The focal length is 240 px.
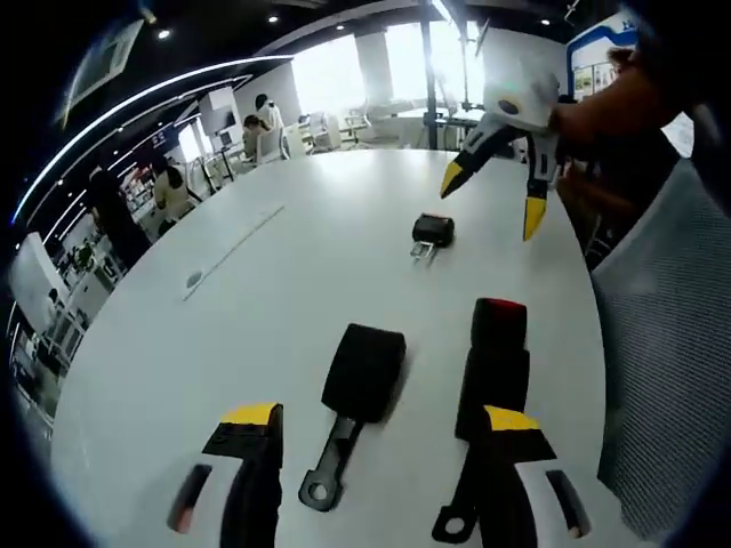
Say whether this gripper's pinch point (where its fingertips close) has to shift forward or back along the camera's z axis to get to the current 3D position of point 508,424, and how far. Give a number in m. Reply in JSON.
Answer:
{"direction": "back", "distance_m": 0.037}

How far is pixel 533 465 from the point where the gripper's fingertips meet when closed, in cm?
8.1

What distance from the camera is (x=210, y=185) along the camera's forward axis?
59.59 inches

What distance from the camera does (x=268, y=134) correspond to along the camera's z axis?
6.401 feet

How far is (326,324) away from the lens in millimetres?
234

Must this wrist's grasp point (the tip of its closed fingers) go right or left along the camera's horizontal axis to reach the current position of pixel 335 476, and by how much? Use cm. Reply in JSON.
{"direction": "left", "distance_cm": 3.3}

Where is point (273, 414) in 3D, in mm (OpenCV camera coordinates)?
(-44, 53, 86)

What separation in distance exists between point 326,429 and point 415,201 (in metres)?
0.365

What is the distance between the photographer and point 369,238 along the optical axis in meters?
0.329

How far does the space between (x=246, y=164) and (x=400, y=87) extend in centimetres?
272.2

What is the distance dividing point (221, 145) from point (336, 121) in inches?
76.00

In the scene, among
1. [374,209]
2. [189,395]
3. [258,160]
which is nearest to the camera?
[189,395]

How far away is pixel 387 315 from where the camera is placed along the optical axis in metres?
0.234

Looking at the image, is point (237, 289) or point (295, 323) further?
point (237, 289)

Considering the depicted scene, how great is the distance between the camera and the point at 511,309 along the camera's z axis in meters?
0.188

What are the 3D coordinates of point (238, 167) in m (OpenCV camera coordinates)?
(-1.626, -1.438, 2.232)

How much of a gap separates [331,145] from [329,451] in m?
4.295

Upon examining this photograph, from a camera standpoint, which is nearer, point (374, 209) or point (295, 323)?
point (295, 323)

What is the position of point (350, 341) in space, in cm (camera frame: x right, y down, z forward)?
(-2.1, 4.0, 18.3)

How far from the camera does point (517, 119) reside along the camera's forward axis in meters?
0.171

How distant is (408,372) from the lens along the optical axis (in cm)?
19.1

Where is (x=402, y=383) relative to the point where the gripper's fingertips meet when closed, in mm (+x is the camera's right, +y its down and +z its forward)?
(17, 17, 69)

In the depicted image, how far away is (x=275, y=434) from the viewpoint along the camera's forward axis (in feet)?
0.256

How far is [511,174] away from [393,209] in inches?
13.92

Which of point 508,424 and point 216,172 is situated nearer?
point 508,424

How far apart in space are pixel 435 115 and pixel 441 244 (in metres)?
0.805

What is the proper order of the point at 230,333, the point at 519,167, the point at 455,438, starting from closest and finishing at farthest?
1. the point at 455,438
2. the point at 230,333
3. the point at 519,167
